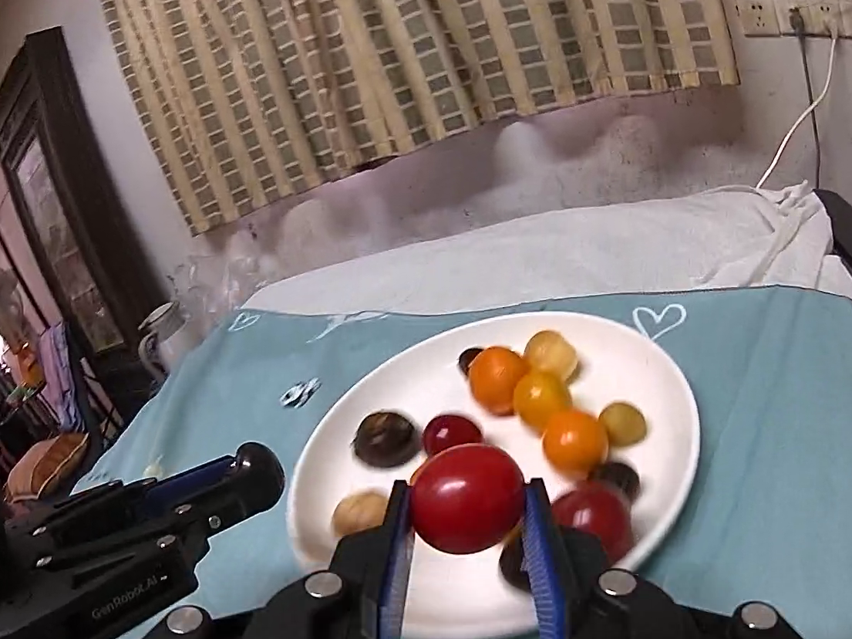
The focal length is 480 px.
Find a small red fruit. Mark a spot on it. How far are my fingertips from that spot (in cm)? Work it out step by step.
Where the fingertips would meet: pixel (476, 505), depth ~ 12.9 cm
Small red fruit: pixel (467, 508), depth ~ 11.0 cm
Ahead = object depth - fingertip depth = 11.0 - 12.9 = -1.9 cm
Right of the fingertips ~ -0.2 cm
Down from the fingertips ~ -0.5 cm
Distance = sqrt(ahead**2 + right**2 + down**2) = sqrt((-1.9)**2 + (-0.2)**2 + (-0.5)**2) = 2.0 cm
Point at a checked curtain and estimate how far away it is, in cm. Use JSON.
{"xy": [402, 18], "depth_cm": 71.7}
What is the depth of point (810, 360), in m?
0.24
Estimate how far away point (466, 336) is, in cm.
38.3
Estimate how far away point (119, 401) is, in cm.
159.5
